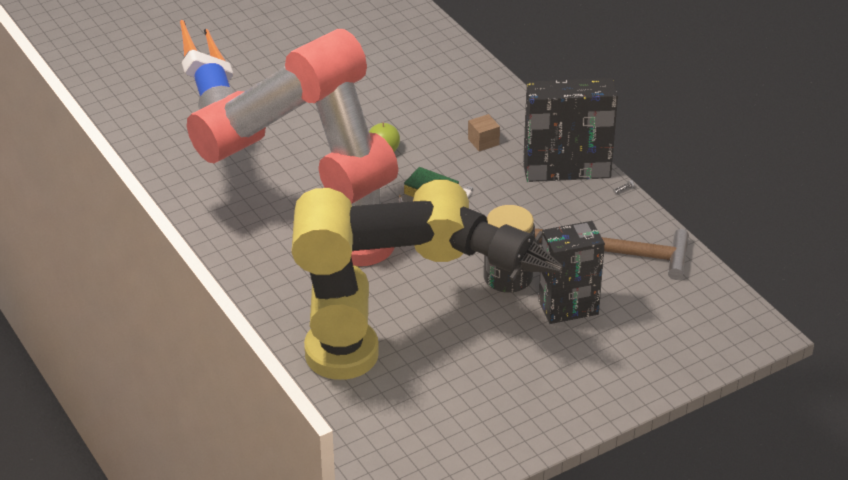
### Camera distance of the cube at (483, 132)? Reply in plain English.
3.47 m or so.

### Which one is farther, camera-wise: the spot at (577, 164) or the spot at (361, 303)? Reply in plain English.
Probably the spot at (577, 164).

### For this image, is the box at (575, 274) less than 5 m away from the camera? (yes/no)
yes

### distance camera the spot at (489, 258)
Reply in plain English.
Estimated at 2.97 m.

